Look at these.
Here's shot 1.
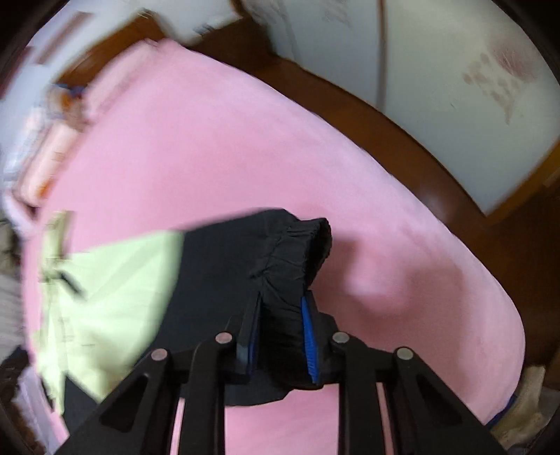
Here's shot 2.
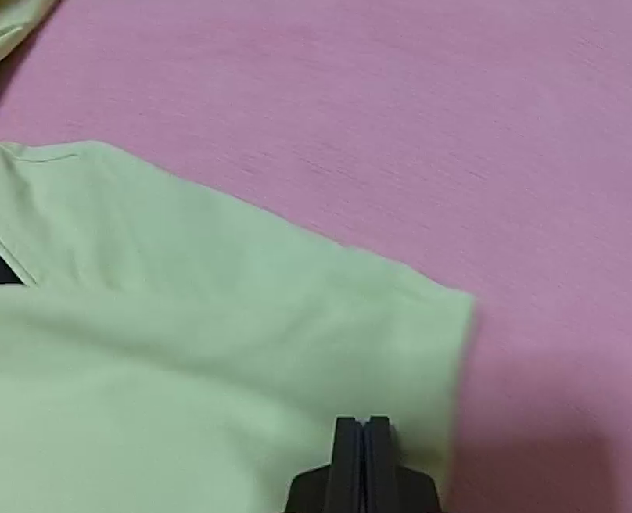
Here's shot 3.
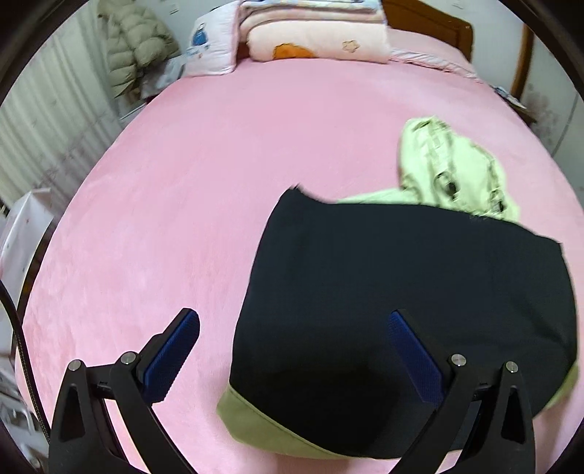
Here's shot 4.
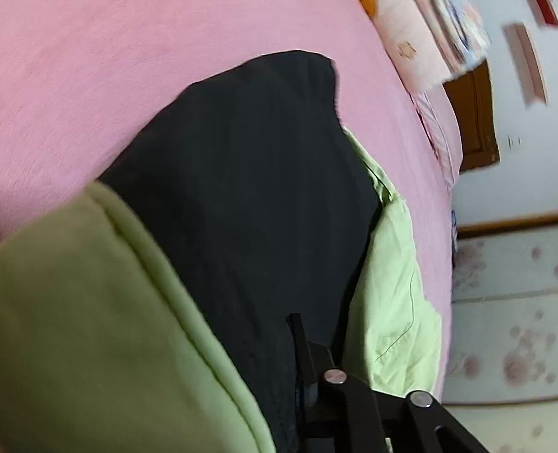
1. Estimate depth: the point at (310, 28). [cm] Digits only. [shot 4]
35.0
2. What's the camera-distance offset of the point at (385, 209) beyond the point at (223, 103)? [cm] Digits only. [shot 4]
12.1
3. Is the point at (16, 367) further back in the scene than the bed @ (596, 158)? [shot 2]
No
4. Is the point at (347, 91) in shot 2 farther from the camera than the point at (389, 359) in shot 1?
Yes
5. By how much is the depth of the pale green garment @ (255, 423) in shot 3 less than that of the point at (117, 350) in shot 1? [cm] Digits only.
4.5
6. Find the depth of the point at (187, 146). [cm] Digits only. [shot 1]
29.3
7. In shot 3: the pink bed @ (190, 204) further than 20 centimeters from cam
Yes
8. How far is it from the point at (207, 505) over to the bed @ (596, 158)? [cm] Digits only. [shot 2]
16.0
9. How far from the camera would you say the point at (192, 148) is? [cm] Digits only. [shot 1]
28.7
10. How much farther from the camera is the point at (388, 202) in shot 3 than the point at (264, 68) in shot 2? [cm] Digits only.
9.5
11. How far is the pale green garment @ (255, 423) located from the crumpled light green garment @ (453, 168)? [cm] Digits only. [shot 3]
40.5
